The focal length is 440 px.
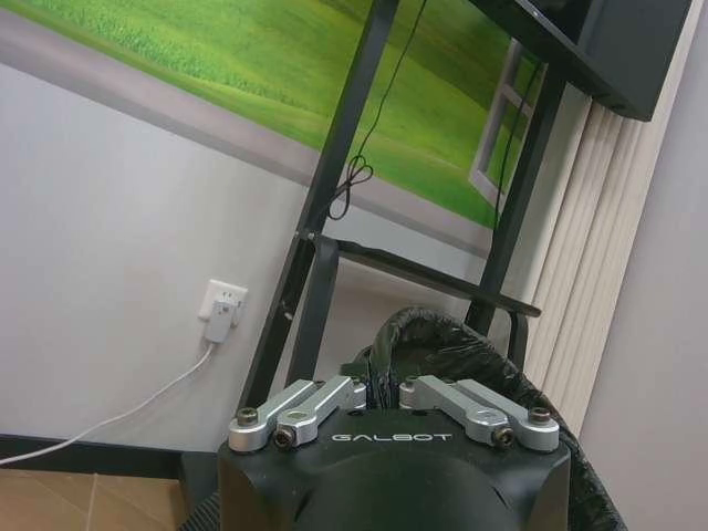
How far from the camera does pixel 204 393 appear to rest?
37.11 inches

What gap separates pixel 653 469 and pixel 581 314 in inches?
16.91

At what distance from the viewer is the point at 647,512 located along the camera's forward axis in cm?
111.4

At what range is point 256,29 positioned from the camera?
2.928ft

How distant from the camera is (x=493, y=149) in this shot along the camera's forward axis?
1.20 m

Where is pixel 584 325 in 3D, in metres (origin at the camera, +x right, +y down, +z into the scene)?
(0.650, 0.151, 1.231)

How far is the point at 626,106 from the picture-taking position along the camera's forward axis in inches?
42.83

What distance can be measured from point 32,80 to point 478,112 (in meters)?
0.98

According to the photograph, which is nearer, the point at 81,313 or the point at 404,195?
the point at 81,313

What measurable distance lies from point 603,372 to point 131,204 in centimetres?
133.4

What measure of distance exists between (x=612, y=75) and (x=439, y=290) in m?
0.65

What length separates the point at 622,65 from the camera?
1.03 m

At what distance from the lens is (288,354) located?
1.01 metres

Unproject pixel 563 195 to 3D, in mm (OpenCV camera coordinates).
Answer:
(558, -207, 1164)

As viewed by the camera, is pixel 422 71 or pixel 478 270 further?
pixel 478 270

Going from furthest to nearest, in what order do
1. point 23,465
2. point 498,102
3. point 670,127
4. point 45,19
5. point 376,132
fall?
point 670,127, point 498,102, point 376,132, point 23,465, point 45,19

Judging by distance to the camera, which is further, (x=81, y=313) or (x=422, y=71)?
(x=422, y=71)

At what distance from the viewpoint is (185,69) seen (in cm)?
84.5

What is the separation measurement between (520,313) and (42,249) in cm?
98.0

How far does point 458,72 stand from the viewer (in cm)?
111.7

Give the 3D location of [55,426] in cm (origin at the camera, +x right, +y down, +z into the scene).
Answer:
(-57.2, 29.4, 82.9)

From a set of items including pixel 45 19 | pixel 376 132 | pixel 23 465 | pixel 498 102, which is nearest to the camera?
pixel 45 19

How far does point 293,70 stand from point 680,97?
118.8 centimetres
